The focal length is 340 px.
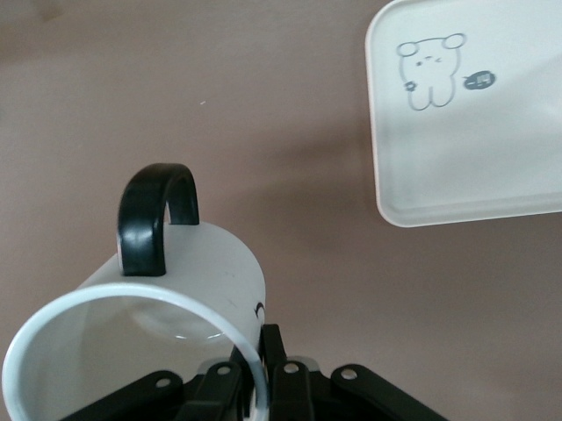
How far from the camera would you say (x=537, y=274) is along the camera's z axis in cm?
38.9

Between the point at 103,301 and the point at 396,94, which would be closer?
the point at 103,301

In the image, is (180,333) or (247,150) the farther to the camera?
(247,150)

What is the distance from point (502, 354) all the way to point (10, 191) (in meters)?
0.655

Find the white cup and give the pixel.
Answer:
[189, 276]

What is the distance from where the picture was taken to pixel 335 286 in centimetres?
42.2

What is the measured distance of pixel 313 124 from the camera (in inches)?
13.71

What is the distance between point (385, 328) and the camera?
1.442ft

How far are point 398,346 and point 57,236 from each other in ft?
1.530

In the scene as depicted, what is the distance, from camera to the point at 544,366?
0.439 meters

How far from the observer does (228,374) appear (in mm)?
115

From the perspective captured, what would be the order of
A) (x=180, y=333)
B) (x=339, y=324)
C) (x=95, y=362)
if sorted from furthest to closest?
(x=339, y=324) > (x=180, y=333) > (x=95, y=362)

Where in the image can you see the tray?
[474, 167]

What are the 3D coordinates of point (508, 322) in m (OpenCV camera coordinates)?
(0.279, 0.134, 0.418)

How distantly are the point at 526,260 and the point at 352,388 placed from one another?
379 millimetres

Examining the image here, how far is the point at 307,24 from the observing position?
31.3cm

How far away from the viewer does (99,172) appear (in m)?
0.392

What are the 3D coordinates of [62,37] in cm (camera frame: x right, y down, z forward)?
(-22.2, -17.8, 33.8)

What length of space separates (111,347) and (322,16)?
311 millimetres
